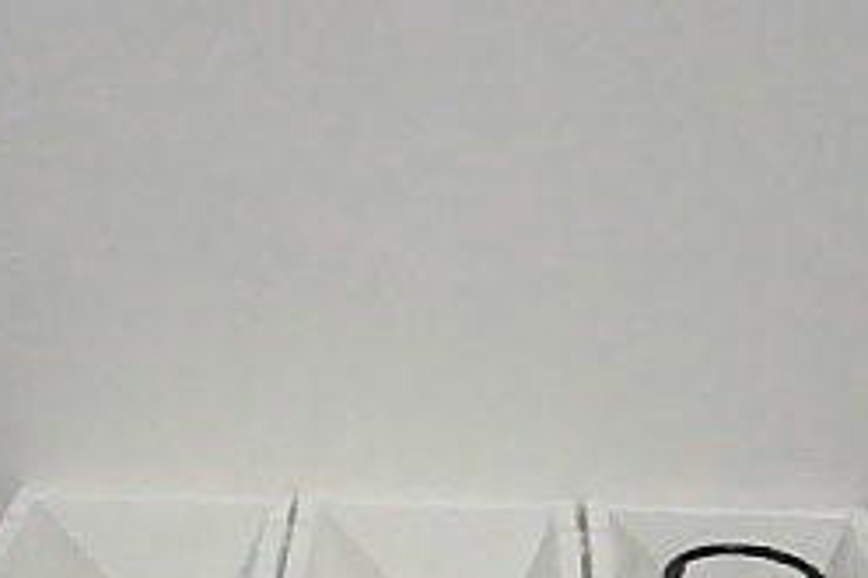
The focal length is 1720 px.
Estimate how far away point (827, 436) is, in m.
0.927
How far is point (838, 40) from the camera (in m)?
0.849
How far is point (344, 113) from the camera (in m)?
0.874
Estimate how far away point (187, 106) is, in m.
0.874
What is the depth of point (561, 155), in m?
0.877
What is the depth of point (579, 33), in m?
0.850
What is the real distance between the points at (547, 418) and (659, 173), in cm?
14.5
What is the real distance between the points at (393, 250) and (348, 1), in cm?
12.9
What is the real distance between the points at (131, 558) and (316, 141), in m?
0.256
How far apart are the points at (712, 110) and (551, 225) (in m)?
0.099
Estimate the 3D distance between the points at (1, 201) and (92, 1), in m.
0.114
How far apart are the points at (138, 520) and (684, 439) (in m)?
0.305
